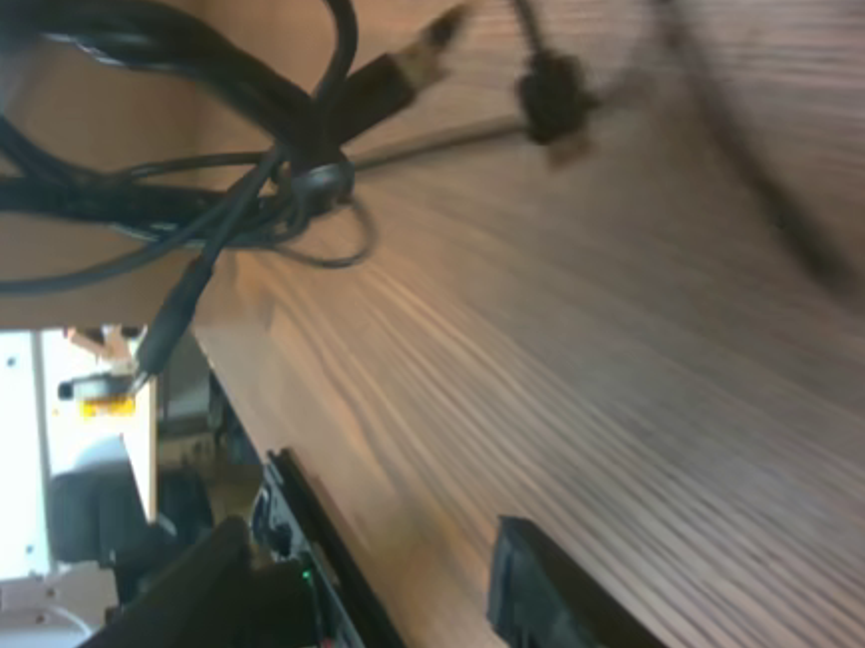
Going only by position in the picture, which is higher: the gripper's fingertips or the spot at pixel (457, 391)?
the spot at pixel (457, 391)
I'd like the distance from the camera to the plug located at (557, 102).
26.3cm
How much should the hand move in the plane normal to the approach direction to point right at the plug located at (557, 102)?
right 7.1cm, up 4.0cm
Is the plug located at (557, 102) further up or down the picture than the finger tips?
up
